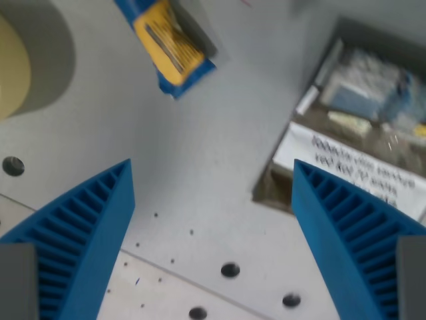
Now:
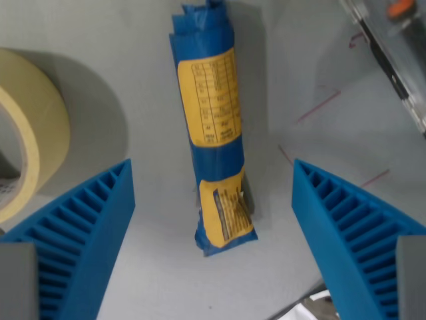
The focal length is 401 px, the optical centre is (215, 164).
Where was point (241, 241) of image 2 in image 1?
[200, 72]
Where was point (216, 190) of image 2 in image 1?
[146, 24]
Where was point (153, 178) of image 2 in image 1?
[105, 54]
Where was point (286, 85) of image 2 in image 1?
out of view
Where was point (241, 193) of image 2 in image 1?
[176, 23]
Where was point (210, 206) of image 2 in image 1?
[150, 43]
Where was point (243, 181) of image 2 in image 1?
[183, 21]
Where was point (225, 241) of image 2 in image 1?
[182, 75]
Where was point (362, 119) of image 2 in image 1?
out of view
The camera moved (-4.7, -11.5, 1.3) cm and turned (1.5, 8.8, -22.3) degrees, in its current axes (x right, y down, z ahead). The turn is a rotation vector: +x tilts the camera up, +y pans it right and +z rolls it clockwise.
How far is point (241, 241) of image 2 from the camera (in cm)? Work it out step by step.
Same point in image 1: (200, 72)
Lens distortion: small
Corrected for the turn = (200, 72) rotated by (-1.5, -8.8, 22.3) degrees = (174, 71)
Parallax in y = 71 - 241 = -170 px
Pixels from centre = 71 - 164 = -93 px
Depth = (focal length * move down - pixels from centre * move ahead) / parallax = (401 * (-11.5) - (-93) * 1.3) / (-170) = (-4611.5 - (-120.9)) / (-170) = -4490.6 / (-170) = 26.4 cm
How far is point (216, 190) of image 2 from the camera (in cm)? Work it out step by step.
Same point in image 1: (146, 24)
Lens distortion: small
Corrected for the turn = (146, 24) rotated by (-1.5, -8.8, 22.3) degrees = (141, 4)
Parallax in y = 4 - 190 = -186 px
Pixels from centre = 4 - 164 = -160 px
Depth = (focal length * move down - pixels from centre * move ahead) / parallax = (401 * (-11.5) - (-160) * 1.3) / (-186) = (-4611.5 - (-208)) / (-186) = -4403.5 / (-186) = 23.7 cm
